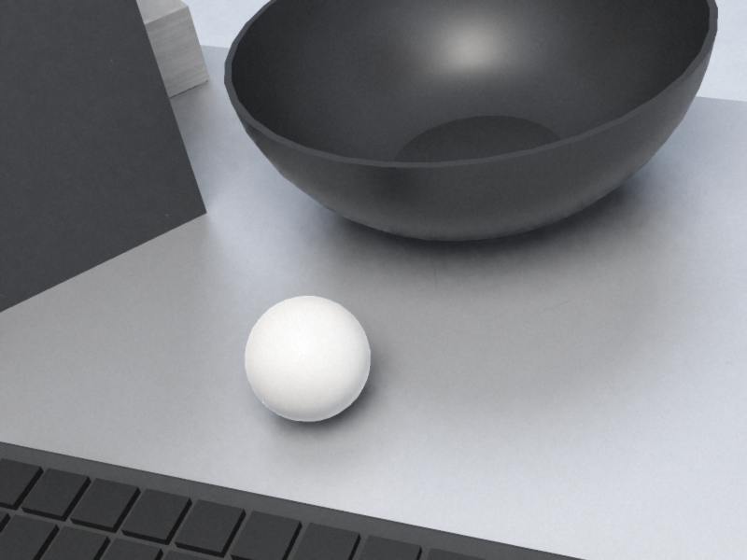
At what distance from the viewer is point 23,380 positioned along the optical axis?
400mm

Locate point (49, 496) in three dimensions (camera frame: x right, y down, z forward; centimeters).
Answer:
(-10.4, 6.9, 33.0)

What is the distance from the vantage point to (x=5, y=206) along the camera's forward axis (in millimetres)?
413

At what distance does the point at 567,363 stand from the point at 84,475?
0.167 metres

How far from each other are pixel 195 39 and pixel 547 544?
34.6 centimetres

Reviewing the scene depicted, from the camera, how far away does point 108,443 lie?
0.367 metres

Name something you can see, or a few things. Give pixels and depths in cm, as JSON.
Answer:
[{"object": "bowl", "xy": [466, 104], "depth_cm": 48.9}]

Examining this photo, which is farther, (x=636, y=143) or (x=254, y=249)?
(x=254, y=249)

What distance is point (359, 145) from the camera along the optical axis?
47.1 cm

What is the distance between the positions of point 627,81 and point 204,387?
0.226 m

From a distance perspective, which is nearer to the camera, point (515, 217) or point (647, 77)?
point (515, 217)

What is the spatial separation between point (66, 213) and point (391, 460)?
183 millimetres

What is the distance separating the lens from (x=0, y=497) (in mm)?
333

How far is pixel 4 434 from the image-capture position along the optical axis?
0.379 meters

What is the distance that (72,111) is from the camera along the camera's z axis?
1.338 ft

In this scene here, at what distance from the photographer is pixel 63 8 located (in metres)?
0.386

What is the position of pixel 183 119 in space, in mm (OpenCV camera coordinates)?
(-98, -83, 534)

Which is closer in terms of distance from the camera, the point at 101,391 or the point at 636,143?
the point at 636,143
